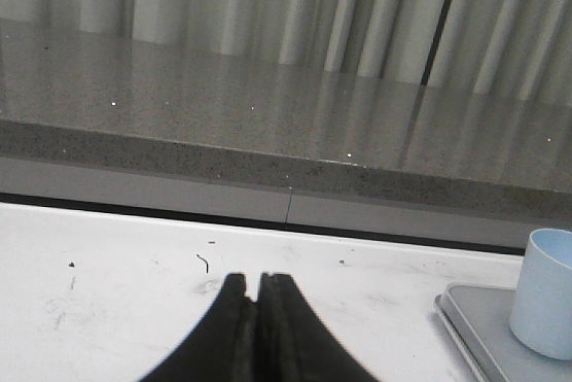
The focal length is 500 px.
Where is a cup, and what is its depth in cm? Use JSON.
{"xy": [552, 305], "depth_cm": 38.0}
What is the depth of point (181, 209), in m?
0.598
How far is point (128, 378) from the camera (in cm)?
36.1
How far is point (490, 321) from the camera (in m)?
0.433
